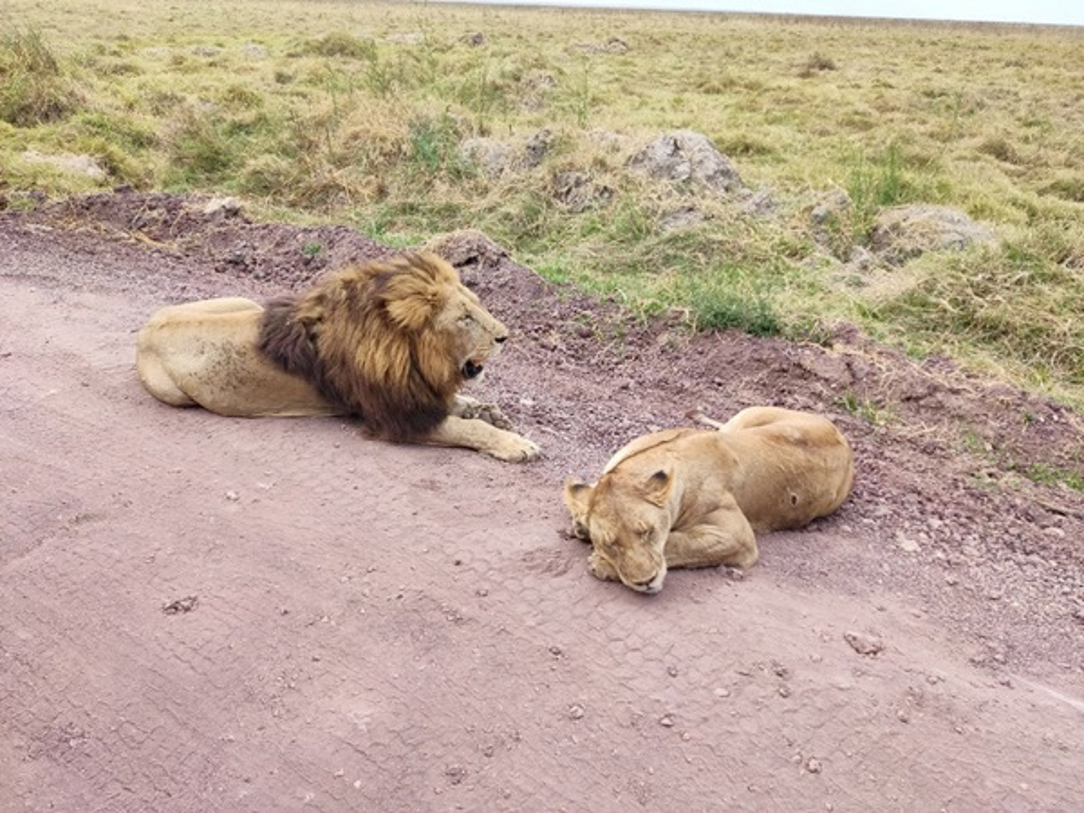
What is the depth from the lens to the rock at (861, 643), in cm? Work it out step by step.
Opposite edges: (843, 638), (884, 646)
True span across the line of sight ≈ 19.6 cm
Span in the image = √((884 - 843)² + (646 - 638)²) = 42 px
Focal length ≈ 1000 px
Depth = focal length · true span / span in the image = 1000 · 19.6 / 42 = 466.7 cm
